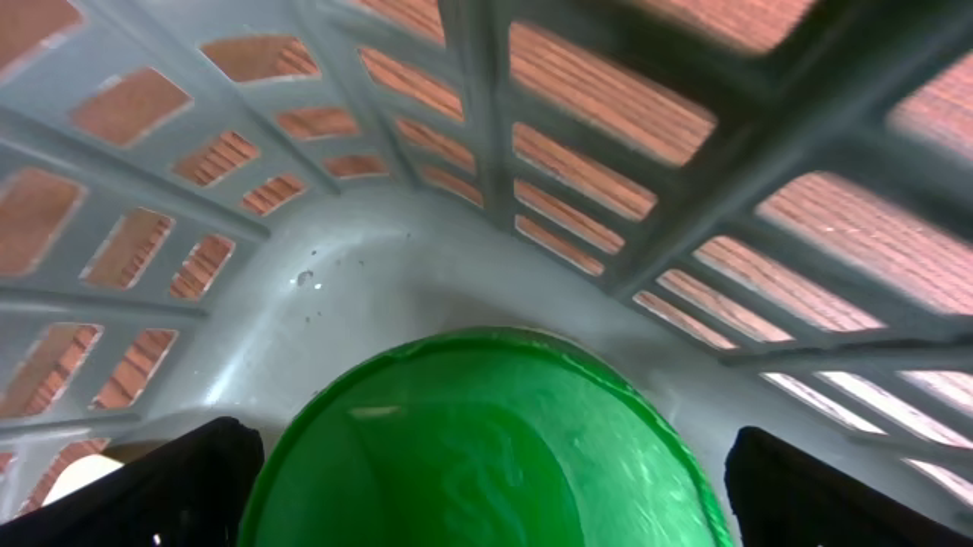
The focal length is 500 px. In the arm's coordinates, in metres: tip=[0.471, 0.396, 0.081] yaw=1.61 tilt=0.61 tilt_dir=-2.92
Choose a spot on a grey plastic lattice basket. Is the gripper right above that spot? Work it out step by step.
Grey plastic lattice basket: at (289, 161)
Where the gripper would land: (483, 450)
Error right in the picture ≈ -0.056 m
Error up in the picture ≈ 0.069 m
Picture right, in the arm's axes = (cos(yaw), sin(yaw)) = (cos(1.61), sin(1.61)) = (-0.039, 0.999)
Picture up, in the arm's axes = (-sin(yaw), cos(yaw)) = (-0.999, -0.039)
Move = error right × picture right + error up × picture up = -0.056 × (-0.039, 0.999) + 0.069 × (-0.999, -0.039) = (-0.067, -0.059) m
Target = tip + move = (0.471, 0.396) + (-0.067, -0.059) = (0.404, 0.337) m
Distance to move = √((-0.067)² + (-0.059)²) = 0.089 m
Lined up (within 0.02 m)? 0.089 ≥ 0.02, so no
